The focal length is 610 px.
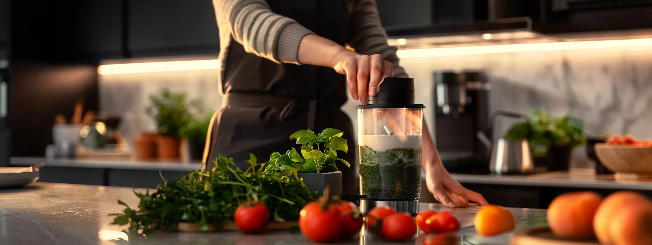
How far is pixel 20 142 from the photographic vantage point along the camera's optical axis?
349 cm

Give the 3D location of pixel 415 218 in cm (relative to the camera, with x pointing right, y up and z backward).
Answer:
(14, -15, -94)

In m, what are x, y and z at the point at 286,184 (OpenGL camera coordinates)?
(-0.06, -0.09, -0.91)

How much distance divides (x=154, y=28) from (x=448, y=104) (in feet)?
5.48

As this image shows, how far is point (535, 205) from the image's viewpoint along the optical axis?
215 centimetres

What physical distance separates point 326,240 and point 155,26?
9.21 ft

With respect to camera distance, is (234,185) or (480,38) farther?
(480,38)

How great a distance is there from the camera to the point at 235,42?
1592mm

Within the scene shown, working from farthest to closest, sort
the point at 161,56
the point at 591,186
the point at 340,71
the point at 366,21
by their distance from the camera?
the point at 161,56
the point at 591,186
the point at 366,21
the point at 340,71

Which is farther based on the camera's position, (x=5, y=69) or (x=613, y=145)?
(x=5, y=69)

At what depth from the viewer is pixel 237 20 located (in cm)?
123

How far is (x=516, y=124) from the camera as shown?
2.50m

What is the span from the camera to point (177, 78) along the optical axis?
3.68 meters

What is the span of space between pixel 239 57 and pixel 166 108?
1.84m

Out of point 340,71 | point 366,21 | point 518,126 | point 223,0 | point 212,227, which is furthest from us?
point 518,126

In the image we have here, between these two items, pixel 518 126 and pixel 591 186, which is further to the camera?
pixel 518 126

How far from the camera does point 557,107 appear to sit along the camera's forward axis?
2752 mm

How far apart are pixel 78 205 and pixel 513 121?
85.2 inches

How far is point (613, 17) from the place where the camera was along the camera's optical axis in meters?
2.30

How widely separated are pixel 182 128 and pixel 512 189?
168 cm

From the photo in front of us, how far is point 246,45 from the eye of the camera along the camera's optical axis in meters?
1.22

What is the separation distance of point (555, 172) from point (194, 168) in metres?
1.55

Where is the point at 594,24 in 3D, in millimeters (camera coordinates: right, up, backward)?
(1022, 373, -2336)
